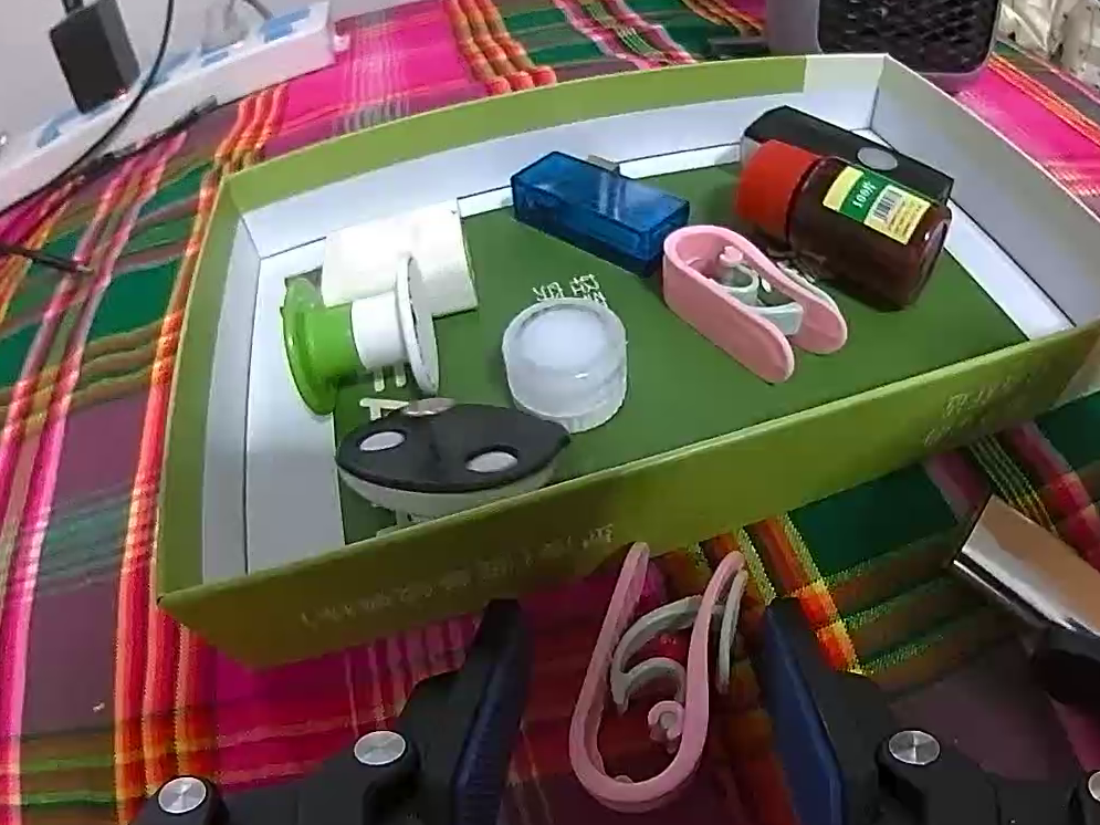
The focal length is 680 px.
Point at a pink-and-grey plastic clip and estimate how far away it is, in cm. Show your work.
Position in the image: (730, 291)
Endpoints: (718, 345), (775, 263)
Size in pixels = √((775 - 718)² + (345 - 263)²) = 100 px
True size ≈ 2.5 cm
Distance from the camera = focal length × true size / size in pixels = 680 × 2.5 / 100 = 17.0 cm
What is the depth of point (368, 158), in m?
0.187
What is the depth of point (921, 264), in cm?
16.1
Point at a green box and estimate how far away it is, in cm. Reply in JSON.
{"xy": [244, 531], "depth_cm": 13.5}
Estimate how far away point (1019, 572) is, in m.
0.120
